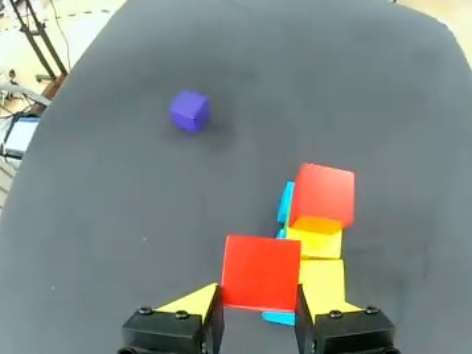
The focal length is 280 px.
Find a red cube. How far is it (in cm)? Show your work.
Position in the image: (262, 270)
Endpoints: (222, 271), (298, 277)
Apparent size = √((298 - 222)² + (277 - 271)²) = 76 px
Physical size ≈ 3.0 cm
Depth = focal length · physical size / apparent size = 280 · 3.0 / 76 = 11.1 cm
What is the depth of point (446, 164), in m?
0.306
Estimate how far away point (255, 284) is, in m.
0.104
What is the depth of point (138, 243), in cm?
23.7
